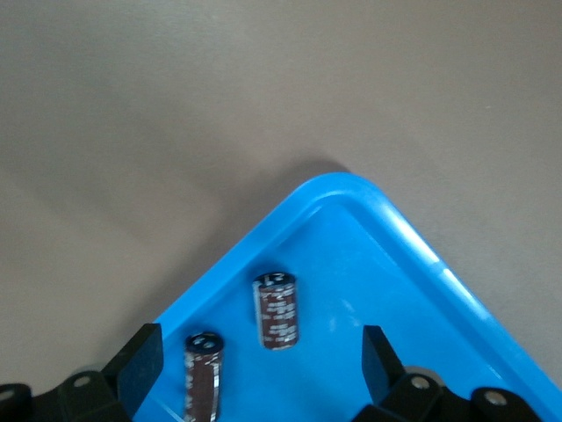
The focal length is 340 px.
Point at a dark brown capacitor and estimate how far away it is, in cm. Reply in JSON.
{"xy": [274, 287], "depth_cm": 22.2}
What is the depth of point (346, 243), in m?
0.24
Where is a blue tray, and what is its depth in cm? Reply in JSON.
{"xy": [362, 264], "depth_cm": 24.5}
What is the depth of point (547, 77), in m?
0.22
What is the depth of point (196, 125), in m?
0.23
